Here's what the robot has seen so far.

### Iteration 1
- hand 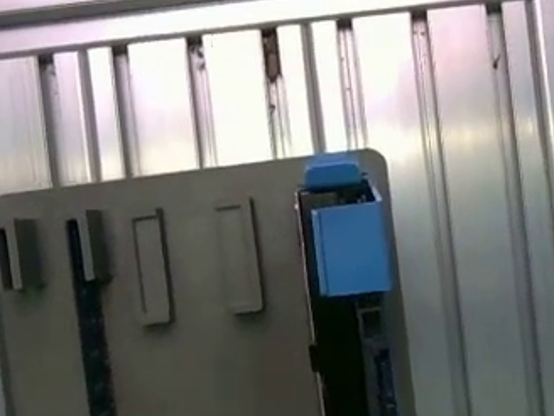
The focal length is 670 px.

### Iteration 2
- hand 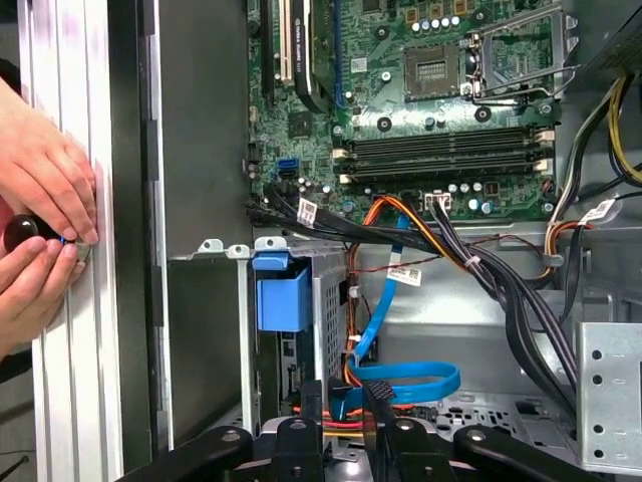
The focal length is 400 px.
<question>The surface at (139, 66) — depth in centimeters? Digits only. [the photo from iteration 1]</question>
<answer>36.8</answer>
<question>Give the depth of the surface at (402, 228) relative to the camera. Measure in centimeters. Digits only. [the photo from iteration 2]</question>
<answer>28.0</answer>
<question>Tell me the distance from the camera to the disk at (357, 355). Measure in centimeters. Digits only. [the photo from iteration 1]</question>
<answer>19.7</answer>
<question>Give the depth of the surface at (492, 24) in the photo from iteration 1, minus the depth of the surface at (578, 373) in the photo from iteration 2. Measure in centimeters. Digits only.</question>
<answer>19.6</answer>
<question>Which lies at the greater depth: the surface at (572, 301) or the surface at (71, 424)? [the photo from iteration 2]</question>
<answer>surface at (71, 424)</answer>
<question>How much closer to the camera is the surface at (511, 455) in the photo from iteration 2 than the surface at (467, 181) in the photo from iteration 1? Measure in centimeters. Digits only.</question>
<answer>25.3</answer>
